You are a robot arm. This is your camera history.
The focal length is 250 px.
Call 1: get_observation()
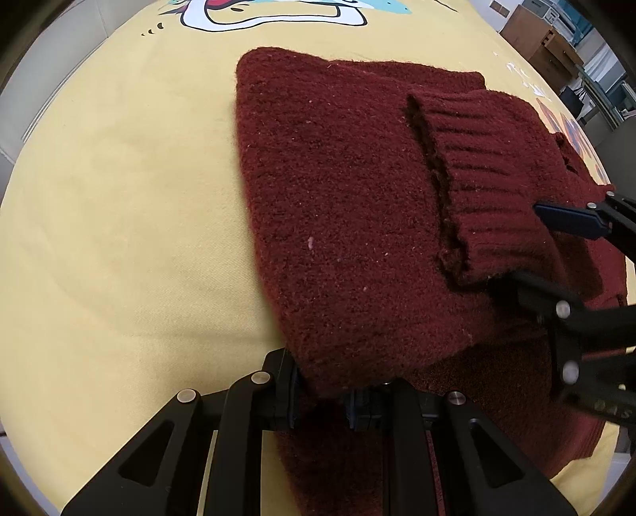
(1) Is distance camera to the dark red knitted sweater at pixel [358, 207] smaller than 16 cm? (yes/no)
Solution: Yes
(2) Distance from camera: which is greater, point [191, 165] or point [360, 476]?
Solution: Point [191, 165]
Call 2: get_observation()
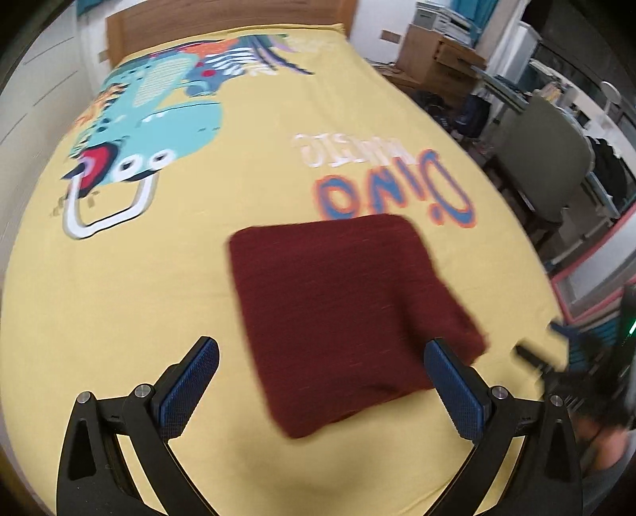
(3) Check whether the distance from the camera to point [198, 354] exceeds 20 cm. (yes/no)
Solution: No
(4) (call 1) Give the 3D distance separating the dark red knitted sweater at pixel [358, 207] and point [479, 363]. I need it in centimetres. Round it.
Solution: 10 cm
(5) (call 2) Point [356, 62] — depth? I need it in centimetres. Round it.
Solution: 84 cm
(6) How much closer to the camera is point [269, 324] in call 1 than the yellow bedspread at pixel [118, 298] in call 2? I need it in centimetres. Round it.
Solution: 14 cm
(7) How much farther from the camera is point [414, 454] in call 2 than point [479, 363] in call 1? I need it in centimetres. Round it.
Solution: 12 cm
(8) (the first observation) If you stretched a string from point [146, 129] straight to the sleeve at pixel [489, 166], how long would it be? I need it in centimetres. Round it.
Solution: 20 cm
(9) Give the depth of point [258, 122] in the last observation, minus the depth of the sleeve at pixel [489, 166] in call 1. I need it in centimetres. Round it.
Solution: 36 cm
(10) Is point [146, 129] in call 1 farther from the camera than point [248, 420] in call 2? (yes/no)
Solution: No
